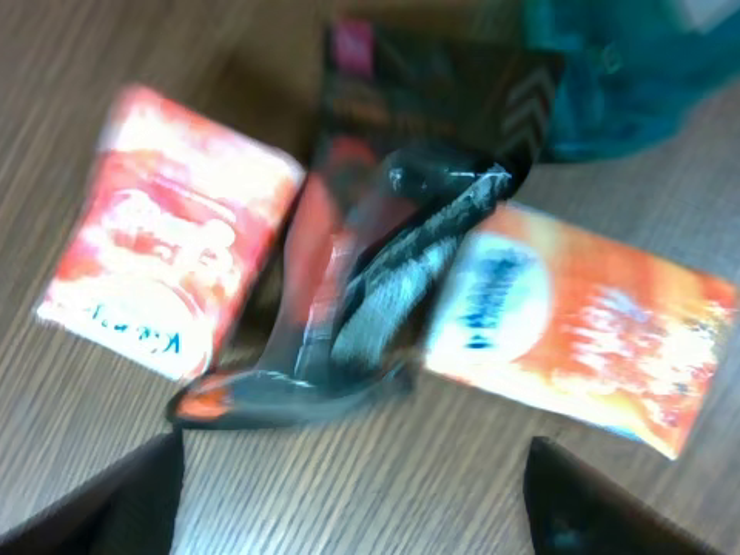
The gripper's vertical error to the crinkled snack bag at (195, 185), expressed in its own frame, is 3.6 cm up.
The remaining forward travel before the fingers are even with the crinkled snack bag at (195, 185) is 6.6 cm.
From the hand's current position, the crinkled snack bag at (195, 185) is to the left.
